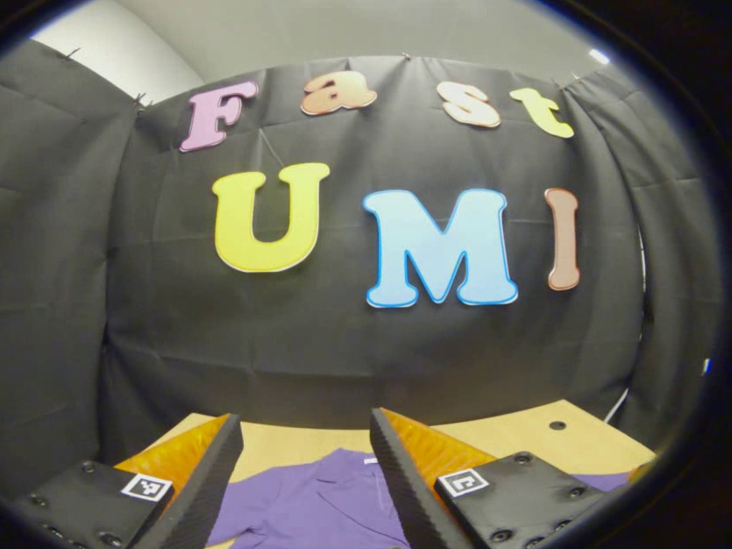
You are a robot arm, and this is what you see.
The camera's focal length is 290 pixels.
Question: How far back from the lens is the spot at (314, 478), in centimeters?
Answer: Somewhere near 42.6 cm.

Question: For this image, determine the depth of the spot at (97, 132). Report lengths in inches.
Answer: Somewhere near 25.6 in.

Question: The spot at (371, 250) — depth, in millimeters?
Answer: Maybe 727 mm.

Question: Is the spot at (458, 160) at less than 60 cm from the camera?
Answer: No.

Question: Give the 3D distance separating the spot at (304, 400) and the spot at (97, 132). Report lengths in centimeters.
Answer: They're about 151.9 cm apart.

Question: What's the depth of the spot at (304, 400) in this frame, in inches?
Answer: The depth is 26.9 in.

